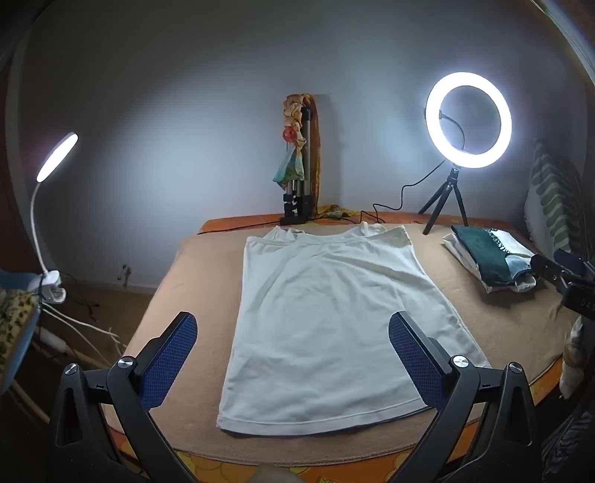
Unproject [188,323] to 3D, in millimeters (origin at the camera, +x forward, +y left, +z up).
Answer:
(97, 50, -37)

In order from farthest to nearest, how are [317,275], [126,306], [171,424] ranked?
1. [126,306]
2. [317,275]
3. [171,424]

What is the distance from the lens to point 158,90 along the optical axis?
461 millimetres

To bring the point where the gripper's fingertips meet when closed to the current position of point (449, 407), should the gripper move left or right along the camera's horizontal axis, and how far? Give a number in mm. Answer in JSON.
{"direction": "right", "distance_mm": 47}

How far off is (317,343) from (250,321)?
0.11 metres

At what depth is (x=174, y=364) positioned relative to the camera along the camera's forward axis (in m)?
0.08

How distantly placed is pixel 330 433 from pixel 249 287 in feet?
0.90

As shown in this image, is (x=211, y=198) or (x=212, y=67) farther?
(x=211, y=198)

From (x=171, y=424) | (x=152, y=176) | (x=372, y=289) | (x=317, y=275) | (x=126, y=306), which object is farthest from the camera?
(x=126, y=306)

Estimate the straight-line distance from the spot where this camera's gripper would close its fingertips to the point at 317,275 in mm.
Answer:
292

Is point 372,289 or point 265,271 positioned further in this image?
point 265,271

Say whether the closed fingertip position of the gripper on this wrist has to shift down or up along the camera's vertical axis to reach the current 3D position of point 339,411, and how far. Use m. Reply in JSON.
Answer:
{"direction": "down", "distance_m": 0.155}

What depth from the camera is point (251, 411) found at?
21.3cm

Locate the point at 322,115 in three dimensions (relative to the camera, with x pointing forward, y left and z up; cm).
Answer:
(52.6, -7.5, 34.5)

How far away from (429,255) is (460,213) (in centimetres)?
38.0

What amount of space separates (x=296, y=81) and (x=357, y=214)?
41.4cm

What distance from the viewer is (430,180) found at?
0.61m

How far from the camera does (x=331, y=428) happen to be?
19.3 cm

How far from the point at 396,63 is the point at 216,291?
0.72 metres

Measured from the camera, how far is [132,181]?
2.000ft

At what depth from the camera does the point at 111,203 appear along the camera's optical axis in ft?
2.13

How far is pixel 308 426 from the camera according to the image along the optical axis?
0.645ft

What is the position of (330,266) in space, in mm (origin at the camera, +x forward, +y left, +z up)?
(439, -71, -38)

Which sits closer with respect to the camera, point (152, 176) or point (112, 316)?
point (152, 176)

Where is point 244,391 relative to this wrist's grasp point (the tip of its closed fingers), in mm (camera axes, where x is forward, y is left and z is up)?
(106, 60, -144)

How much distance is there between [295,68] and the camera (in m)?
0.46

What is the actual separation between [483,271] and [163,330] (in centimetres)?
60.7
